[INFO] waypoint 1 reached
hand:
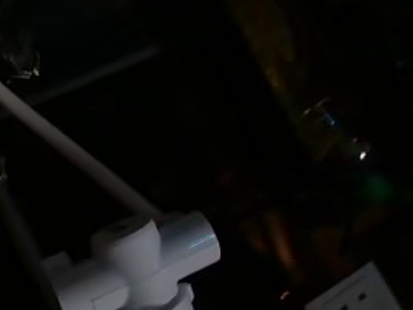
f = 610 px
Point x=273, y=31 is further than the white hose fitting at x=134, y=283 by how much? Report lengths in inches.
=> about 10.4in
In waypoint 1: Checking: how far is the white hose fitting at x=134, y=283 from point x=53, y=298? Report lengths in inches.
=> about 1.5in
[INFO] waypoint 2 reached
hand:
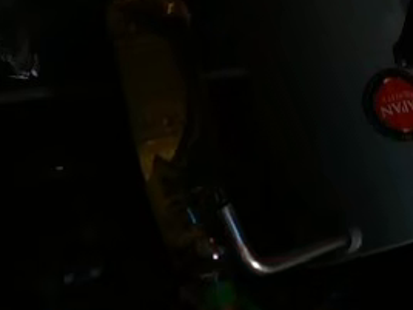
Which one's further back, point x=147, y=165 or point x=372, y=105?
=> point x=147, y=165
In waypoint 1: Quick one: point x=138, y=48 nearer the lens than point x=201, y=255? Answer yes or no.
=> no
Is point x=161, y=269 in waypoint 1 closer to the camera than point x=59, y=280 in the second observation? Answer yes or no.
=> yes
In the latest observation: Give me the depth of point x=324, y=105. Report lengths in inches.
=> about 15.8in
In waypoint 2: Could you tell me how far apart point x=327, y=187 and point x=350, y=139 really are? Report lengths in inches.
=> about 1.3in
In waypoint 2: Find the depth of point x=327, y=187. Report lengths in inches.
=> about 15.6in
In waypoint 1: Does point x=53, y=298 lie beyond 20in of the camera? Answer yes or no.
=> no
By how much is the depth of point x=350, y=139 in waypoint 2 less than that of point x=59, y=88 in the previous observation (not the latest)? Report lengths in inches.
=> 5.2in
